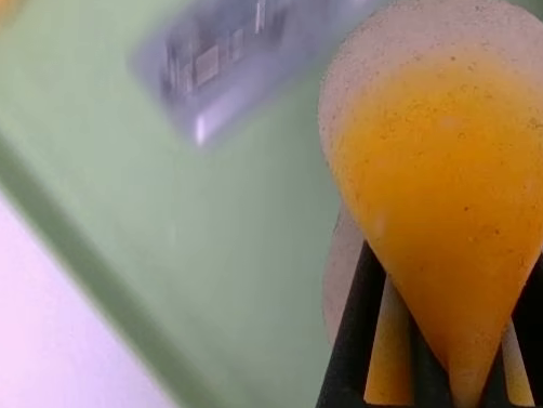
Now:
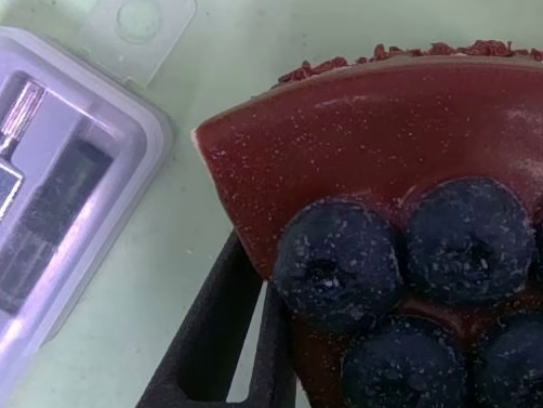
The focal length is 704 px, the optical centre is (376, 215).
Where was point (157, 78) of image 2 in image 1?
out of view
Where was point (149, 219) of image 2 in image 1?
out of view
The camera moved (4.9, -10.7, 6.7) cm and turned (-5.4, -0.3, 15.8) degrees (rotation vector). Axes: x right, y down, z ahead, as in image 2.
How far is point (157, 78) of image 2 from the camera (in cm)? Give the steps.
In image 1: out of view, so can't triangulate
Depth ≈ 13.2 cm
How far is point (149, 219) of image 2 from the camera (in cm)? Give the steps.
In image 1: out of view, so can't triangulate
Depth ≈ 13.7 cm
